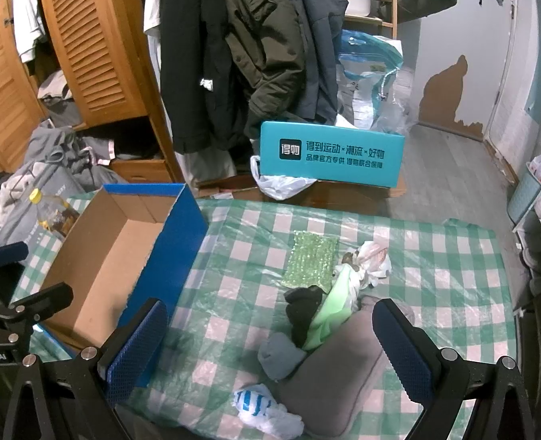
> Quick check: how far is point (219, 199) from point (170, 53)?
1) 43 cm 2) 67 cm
1
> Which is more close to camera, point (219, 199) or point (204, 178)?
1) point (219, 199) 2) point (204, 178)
1
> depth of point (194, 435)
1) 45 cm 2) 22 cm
2
